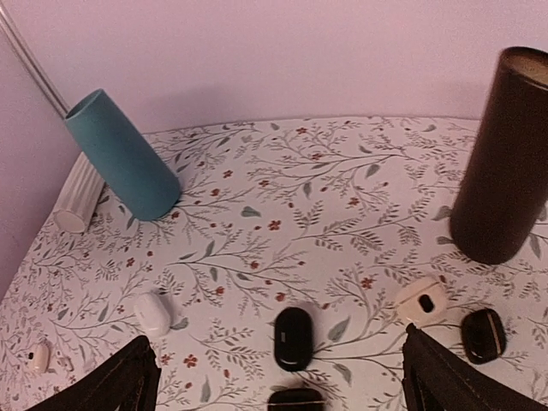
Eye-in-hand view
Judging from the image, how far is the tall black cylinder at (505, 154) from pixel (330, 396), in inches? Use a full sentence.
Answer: The tall black cylinder at (505, 154) and pixel (330, 396) are 10.2 in apart.
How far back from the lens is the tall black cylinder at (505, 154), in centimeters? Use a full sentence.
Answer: Seen from the camera, the tall black cylinder at (505, 154) lies at a depth of 17.3 cm.
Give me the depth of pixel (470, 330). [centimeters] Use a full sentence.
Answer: Along the camera's viewing axis, pixel (470, 330) is 21.7 cm out.
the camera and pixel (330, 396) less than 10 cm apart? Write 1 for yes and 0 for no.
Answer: 0
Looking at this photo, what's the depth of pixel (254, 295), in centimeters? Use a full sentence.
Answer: Relative to the camera, pixel (254, 295) sits at a depth of 32.5 cm.
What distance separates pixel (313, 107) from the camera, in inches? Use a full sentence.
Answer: Measured from the camera, pixel (313, 107) is 19.5 in away.
